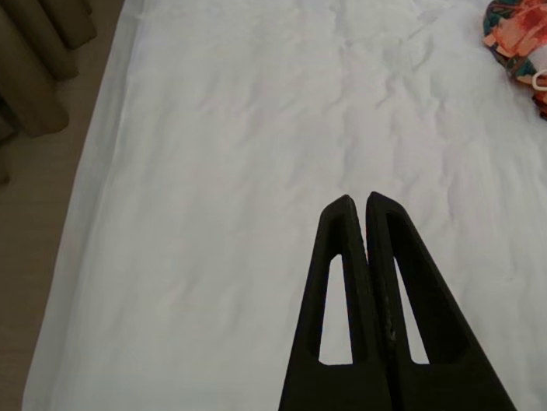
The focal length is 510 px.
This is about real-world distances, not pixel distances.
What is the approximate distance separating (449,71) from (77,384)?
2.025 ft

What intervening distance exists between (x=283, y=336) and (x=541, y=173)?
1.237 ft

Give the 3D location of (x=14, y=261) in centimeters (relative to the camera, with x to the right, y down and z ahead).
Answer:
(-65.5, 14.4, 133.6)

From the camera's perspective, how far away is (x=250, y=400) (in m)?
0.492

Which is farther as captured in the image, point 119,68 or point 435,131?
point 119,68

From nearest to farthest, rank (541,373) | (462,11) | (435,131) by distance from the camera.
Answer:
1. (541,373)
2. (435,131)
3. (462,11)

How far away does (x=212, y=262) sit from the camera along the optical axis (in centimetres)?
58.6

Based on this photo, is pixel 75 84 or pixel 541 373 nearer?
pixel 541 373

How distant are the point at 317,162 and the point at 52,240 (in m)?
0.964

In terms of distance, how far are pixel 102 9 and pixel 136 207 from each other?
4.804 ft

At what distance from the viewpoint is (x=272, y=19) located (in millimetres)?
813

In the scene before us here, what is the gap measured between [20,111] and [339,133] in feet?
3.914

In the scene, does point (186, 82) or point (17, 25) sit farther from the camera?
point (17, 25)

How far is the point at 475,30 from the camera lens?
0.752 m

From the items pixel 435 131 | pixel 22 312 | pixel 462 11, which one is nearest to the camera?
pixel 435 131

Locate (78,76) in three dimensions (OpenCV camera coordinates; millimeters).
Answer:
(-639, -422, 1753)

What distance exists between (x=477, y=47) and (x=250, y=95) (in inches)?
13.42

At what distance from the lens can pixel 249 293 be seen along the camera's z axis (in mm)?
562

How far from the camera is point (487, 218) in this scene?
582mm

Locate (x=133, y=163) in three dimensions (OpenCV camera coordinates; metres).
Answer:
(-0.180, -0.054, 0.677)

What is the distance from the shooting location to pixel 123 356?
0.530 m

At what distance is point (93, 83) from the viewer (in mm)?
1727

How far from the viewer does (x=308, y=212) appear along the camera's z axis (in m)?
0.612
